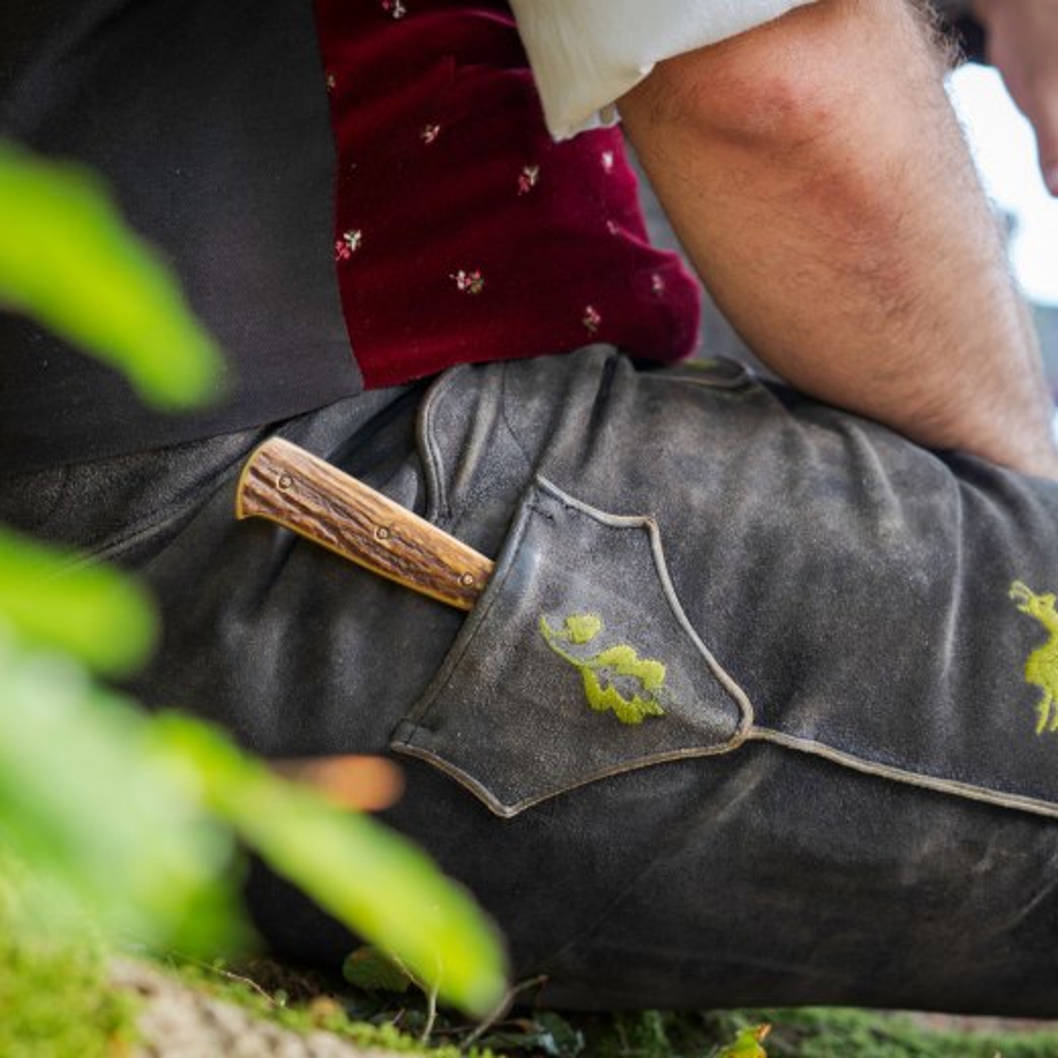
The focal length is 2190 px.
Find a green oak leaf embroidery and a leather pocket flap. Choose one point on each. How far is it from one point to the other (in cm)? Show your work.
Green oak leaf embroidery: pixel (609, 668), depth ~ 81.7 cm
Leather pocket flap: pixel (572, 664), depth ~ 81.5 cm
Gap in the image plane ~ 1.4 cm
Depth gap = 81.7 - 81.5 = 0.2 cm
Total distance = sqrt(gap in the image plane**2 + depth gap**2) = sqrt(1.4**2 + 0.2**2) = 1.4 cm
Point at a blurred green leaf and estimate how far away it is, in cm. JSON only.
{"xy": [350, 869], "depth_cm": 41.5}
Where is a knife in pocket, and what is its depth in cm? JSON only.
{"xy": [359, 523], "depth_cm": 81.2}
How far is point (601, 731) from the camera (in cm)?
82.2
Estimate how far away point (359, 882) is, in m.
0.41
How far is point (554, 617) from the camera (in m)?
0.81
